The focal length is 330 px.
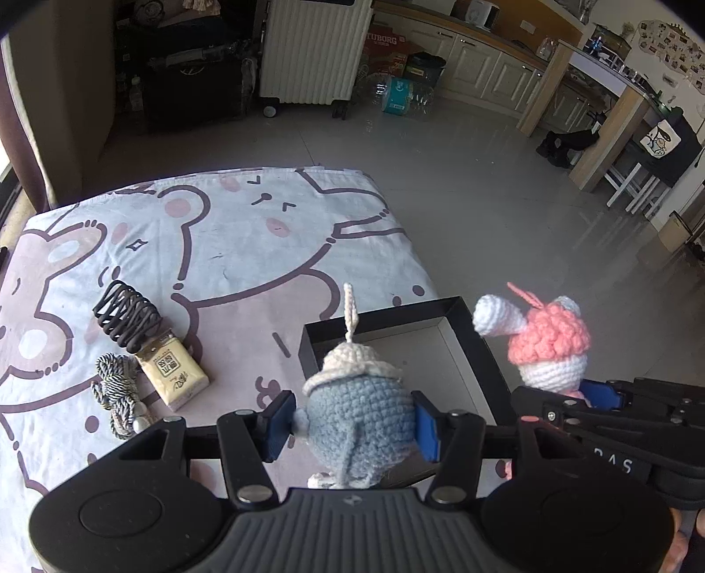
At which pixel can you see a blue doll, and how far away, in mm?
(358, 412), 118 mm

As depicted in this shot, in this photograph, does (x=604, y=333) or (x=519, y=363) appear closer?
(x=519, y=363)

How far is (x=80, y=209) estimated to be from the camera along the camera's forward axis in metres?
0.420

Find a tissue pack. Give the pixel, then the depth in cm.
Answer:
(172, 375), 30.5 cm

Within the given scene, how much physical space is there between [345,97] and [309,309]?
3.418 ft

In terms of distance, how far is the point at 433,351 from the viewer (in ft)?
1.382

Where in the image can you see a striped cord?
(116, 394)

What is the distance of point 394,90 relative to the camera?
1119 mm

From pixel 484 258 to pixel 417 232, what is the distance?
0.197m

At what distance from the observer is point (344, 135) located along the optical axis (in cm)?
103.5

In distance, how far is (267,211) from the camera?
49.7 centimetres

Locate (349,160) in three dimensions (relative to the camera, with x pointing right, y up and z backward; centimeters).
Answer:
(-0.6, 50.7, -94.7)

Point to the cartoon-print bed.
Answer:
(246,247)

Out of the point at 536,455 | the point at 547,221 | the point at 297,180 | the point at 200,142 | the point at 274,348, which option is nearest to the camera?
the point at 536,455

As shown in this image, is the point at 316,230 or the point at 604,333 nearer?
the point at 316,230

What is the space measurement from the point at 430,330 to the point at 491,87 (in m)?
2.062

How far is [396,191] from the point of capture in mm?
904

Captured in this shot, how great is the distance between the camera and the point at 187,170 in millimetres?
781

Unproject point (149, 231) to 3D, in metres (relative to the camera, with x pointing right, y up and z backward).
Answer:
(-0.314, 0.142, -0.431)

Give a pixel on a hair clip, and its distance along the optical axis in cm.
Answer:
(128,317), 31.3 cm

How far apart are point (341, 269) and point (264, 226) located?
13.9cm

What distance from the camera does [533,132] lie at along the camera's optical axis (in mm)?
1692
